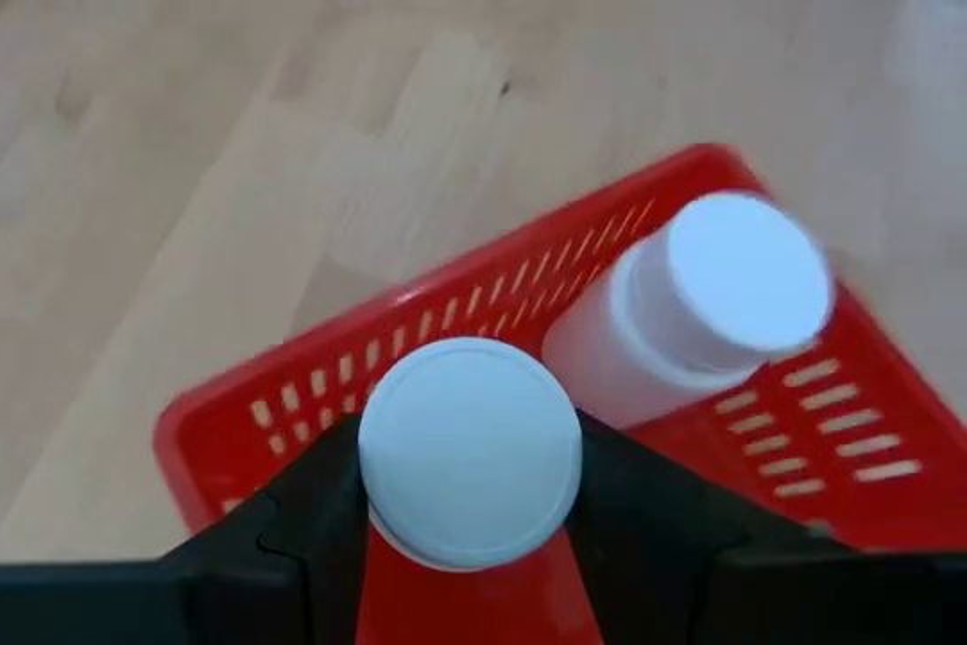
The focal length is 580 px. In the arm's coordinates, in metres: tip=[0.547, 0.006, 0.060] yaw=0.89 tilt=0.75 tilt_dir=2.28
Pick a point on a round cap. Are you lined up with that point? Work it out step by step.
Round cap: at (471, 445)
Going straight down, the gripper lands at: (456, 429)
Error right in the image: about -0.001 m
Error up in the image: about -0.006 m
Image right, in the arm's axes = (cos(yaw), sin(yaw)) = (cos(0.89), sin(0.89)) = (0.629, 0.777)
Image up, in the arm's axes = (-sin(yaw), cos(yaw)) = (-0.777, 0.629)
Move = error right * image right + error up * image up = -0.001 * (0.629, 0.777) + (-0.006) * (-0.777, 0.629) = (0.004, -0.005) m
Goal = tip + move = (0.547, 0.006) + (0.004, -0.005) = (0.551, 0.001) m
Distance to move = sqrt(0.004^2 + (-0.005)^2) = 0.006 m
Lined up (within 0.02 m)? 0.006 < 0.02, so yes
